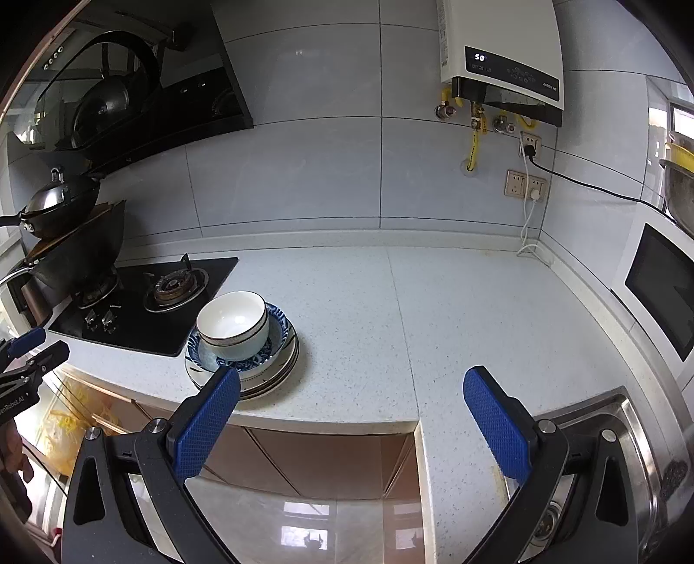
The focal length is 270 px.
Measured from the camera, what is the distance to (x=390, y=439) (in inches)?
15.32

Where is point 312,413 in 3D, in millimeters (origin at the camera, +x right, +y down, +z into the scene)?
(-53, 176, 357)

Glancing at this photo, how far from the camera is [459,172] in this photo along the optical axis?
67.5cm

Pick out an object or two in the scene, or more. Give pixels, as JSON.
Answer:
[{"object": "water heater", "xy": [502, 52]}, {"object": "steel sink", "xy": [633, 450]}, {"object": "microwave", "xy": [659, 286]}]

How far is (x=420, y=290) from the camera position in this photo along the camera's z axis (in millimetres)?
606

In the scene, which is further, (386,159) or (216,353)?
(386,159)

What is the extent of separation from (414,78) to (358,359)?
70.6 centimetres

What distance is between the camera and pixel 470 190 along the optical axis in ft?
2.308

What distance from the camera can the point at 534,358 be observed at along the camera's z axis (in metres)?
0.415

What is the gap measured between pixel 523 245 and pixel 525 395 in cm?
62.2

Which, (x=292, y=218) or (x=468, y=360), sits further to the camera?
(x=292, y=218)

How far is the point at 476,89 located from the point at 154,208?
3.422 feet

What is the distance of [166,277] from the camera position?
631 mm

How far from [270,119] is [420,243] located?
0.581 meters

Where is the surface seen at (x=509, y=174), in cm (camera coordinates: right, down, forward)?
(49.8, -36.5, 65.7)

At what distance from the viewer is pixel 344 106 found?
0.581m

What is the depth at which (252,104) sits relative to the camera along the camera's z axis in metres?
0.565

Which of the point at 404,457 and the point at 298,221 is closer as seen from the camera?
the point at 404,457
